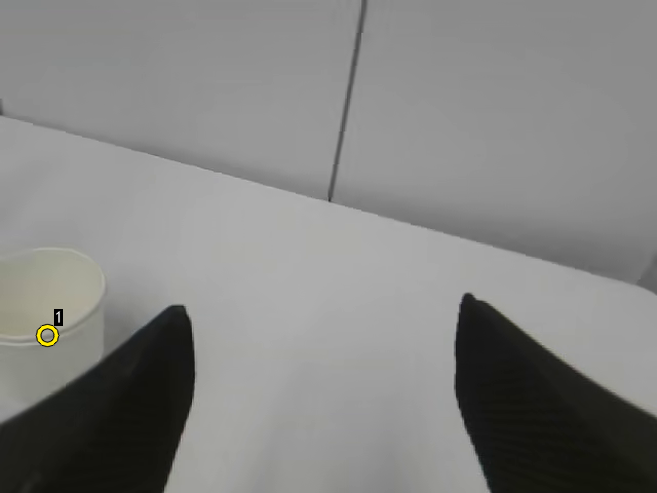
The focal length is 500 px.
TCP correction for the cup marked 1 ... left 14.7 centimeters, down 9.2 centimeters
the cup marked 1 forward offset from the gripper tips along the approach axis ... 12.9 centimeters
